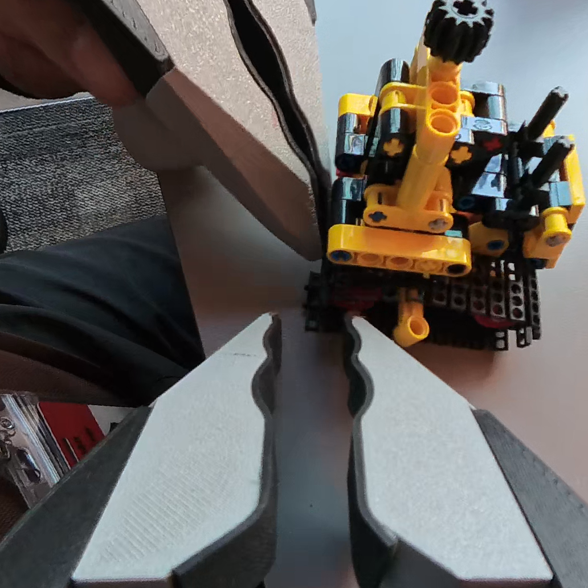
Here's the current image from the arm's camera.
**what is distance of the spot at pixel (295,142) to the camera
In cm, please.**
about 14.5 centimetres

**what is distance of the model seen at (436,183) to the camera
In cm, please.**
about 12.4 centimetres

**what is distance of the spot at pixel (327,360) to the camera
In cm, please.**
about 15.2 centimetres

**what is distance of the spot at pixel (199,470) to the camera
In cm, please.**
about 7.7 centimetres

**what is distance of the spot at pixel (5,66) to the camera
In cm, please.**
about 17.0 centimetres

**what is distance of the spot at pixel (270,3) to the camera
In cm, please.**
about 13.9 centimetres

